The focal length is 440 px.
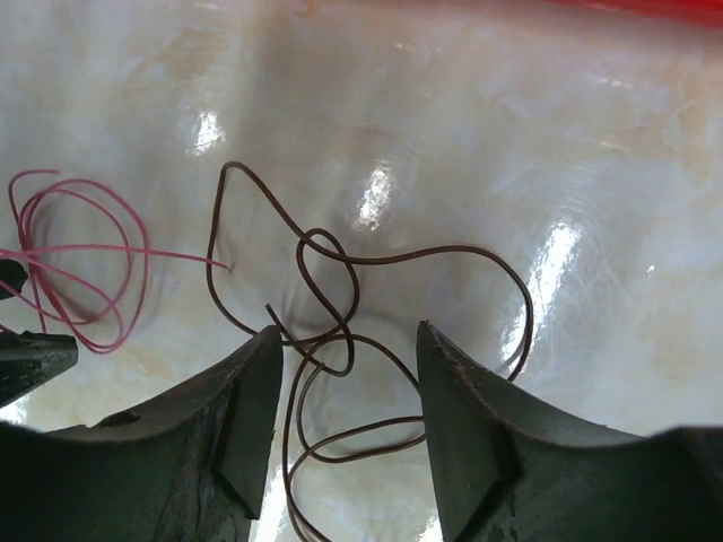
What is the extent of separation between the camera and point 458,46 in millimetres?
135

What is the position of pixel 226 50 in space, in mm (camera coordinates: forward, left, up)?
(147, 45, 75)

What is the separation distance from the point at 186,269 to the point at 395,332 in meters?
0.08

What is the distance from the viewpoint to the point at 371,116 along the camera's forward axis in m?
0.14

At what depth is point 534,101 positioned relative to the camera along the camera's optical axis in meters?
0.13

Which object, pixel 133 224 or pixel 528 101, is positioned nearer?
pixel 528 101

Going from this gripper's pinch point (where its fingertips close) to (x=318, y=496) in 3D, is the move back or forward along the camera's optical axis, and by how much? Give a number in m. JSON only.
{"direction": "forward", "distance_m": 0.020}

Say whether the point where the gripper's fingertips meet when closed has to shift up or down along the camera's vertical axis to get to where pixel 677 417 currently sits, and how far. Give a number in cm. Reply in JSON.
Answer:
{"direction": "down", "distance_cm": 2.6}

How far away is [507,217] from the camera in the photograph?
141mm

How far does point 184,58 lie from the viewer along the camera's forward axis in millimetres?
149

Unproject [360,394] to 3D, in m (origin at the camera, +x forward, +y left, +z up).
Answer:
(0.159, 0.000, -0.043)

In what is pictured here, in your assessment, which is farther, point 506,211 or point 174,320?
point 174,320

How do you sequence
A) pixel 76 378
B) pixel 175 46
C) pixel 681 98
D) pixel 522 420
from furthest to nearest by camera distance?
pixel 76 378 → pixel 175 46 → pixel 681 98 → pixel 522 420

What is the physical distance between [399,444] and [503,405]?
86 mm

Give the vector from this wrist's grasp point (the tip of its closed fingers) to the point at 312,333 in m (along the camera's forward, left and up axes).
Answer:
(0.009, 0.014, -0.001)

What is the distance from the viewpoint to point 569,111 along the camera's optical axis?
0.436 ft

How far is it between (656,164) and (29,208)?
22.0 cm

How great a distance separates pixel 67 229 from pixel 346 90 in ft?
0.39

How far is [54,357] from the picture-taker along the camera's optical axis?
149mm

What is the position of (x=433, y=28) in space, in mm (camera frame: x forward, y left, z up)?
(135, -22, 76)

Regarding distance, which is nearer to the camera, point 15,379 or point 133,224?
point 15,379

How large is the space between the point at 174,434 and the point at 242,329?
10.1 cm

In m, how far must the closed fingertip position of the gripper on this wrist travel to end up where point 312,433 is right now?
0.04

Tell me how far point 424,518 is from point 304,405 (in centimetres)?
6.1

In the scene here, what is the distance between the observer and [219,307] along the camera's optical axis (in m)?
0.16

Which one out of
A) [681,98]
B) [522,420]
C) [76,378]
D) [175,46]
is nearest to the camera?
[522,420]

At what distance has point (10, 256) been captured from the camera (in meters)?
0.17
